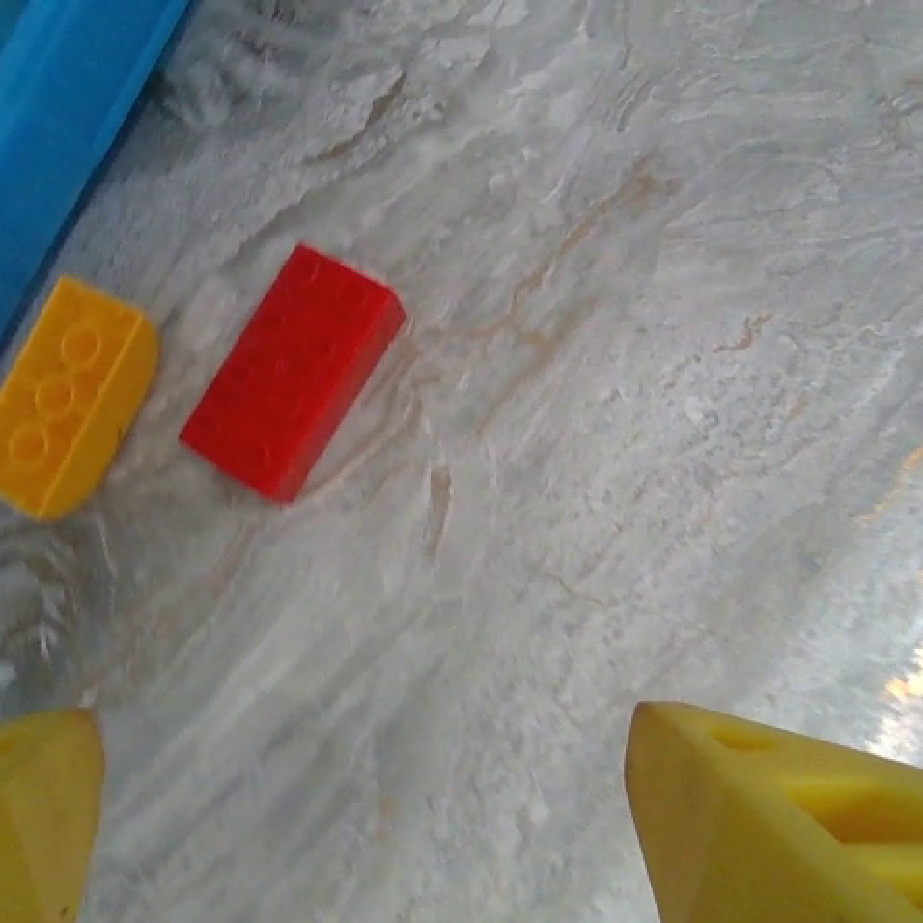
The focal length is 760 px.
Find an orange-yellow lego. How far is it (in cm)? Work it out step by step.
Position in the image: (62, 396)
Edge pixels: (13, 505), (121, 302)
Apparent size = √((121 − 13)² + (505 − 302)²) = 230 px
Physical size ≈ 6.4 cm
Distance = focal length × physical size ÷ apparent size = 760 × 6.4 ÷ 230 = 21.1 cm
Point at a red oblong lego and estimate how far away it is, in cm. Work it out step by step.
Position in the image: (294, 371)
Edge pixels: (231, 476), (358, 271)
Apparent size = √((358 − 231)² + (476 − 271)²) = 241 px
Physical size ≈ 6.3 cm
Distance = focal length × physical size ÷ apparent size = 760 × 6.3 ÷ 241 = 19.9 cm
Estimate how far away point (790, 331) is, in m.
0.19
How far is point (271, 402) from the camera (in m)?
0.20
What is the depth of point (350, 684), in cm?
20.1
